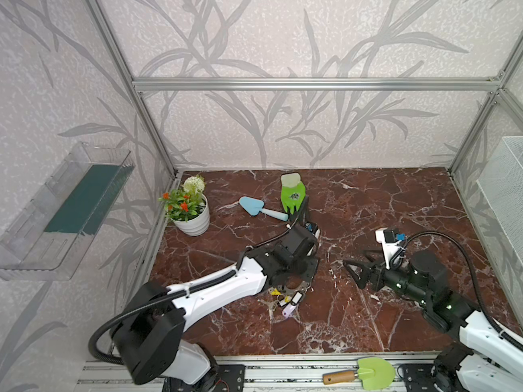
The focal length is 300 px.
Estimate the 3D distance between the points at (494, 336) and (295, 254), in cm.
39.3
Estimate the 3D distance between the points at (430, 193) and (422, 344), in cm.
56.7
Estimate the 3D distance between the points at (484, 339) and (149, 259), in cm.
96.2
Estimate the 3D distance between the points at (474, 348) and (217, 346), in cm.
62.1
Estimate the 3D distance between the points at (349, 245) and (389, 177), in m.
0.379
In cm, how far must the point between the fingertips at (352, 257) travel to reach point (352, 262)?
6.1
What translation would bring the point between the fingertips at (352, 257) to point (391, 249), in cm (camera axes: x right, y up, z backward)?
7.6, 3.4, 7.8
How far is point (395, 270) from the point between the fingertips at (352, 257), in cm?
11.9
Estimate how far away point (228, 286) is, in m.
0.518
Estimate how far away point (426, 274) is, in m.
0.585
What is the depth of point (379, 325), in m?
0.843
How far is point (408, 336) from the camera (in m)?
0.825
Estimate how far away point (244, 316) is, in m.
0.858
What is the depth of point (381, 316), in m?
0.861
